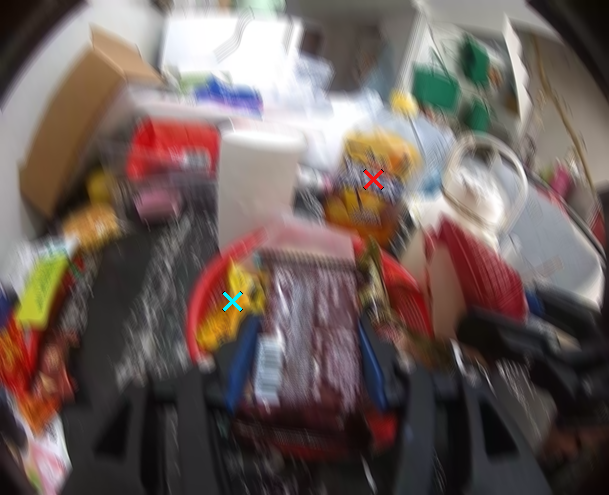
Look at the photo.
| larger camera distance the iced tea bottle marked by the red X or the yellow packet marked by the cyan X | The iced tea bottle. |
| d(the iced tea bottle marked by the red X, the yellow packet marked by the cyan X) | 19.1 centimetres. |
